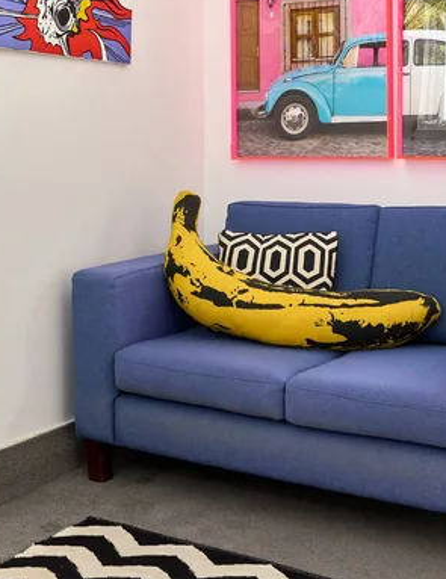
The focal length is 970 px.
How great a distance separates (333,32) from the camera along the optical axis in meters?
3.49

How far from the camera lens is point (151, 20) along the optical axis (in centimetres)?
348

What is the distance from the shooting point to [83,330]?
300 cm

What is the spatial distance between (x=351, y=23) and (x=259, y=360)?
1.39 meters

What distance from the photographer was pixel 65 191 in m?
3.12

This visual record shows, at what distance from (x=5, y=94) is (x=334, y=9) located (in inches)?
51.6

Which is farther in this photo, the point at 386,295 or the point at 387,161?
the point at 387,161

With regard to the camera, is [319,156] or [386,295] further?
[319,156]

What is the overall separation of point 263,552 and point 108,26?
1.77 m

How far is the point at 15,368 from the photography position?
2959 mm

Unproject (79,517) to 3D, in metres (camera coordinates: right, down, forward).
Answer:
(-0.41, 0.65, 2.78)

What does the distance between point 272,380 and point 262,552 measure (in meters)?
0.45

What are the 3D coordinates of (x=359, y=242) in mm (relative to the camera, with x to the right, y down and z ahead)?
(445, -157, 3212)

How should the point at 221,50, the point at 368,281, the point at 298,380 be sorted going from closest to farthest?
1. the point at 298,380
2. the point at 368,281
3. the point at 221,50

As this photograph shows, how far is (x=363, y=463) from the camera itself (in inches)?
101

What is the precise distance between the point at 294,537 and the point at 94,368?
0.79m

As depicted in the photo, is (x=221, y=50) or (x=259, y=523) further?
(x=221, y=50)

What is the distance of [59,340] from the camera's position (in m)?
3.13

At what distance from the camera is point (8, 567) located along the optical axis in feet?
7.98

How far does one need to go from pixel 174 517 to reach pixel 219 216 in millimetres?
1416

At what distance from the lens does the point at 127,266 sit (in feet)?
10.1

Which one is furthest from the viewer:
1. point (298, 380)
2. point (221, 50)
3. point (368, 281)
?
point (221, 50)

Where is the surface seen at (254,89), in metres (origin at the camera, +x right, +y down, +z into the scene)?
(0.12, -0.77, 3.69)
